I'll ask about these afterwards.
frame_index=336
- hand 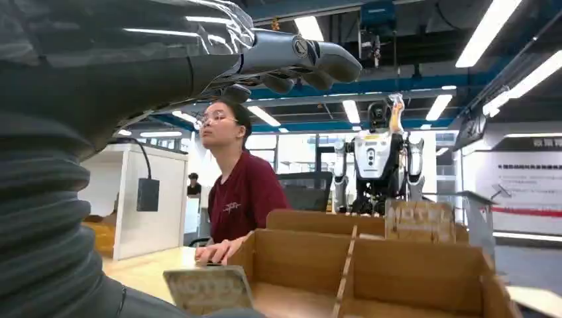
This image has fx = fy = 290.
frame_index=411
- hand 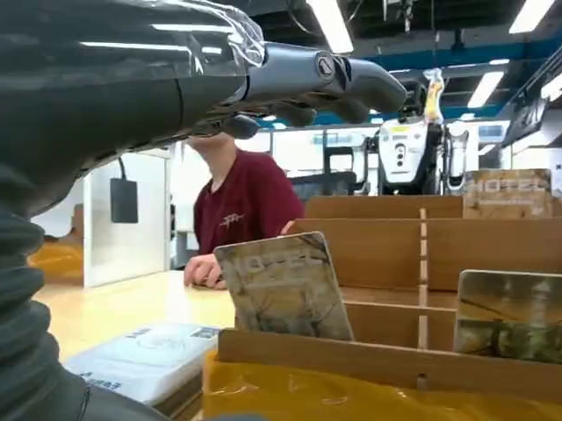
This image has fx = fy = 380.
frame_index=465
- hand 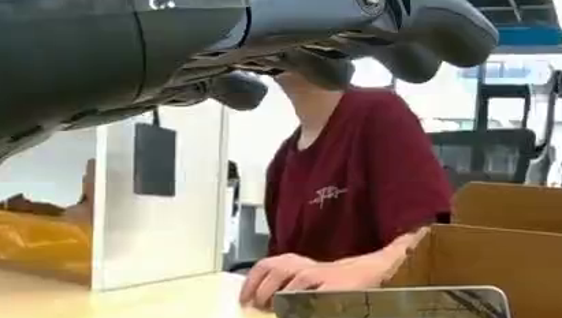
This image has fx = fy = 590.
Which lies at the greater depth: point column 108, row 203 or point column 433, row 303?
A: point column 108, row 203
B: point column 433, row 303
A: point column 108, row 203
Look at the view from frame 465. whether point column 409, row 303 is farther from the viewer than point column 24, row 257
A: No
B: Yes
A: No
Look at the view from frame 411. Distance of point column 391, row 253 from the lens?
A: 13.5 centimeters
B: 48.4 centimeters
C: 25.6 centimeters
C: 25.6 centimeters
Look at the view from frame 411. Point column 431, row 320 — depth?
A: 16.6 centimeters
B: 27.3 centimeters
A: 16.6 centimeters
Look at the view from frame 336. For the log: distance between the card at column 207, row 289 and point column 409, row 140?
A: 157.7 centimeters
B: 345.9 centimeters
A: 157.7 centimeters
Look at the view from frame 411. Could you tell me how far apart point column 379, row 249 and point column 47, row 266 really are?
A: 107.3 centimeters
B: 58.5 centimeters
B: 58.5 centimeters
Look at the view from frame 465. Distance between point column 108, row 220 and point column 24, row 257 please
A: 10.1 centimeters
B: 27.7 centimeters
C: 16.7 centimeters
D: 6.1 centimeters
C: 16.7 centimeters
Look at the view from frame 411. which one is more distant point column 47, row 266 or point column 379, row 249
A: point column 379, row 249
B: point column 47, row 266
B: point column 47, row 266
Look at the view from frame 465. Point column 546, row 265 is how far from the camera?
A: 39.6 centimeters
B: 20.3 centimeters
B: 20.3 centimeters
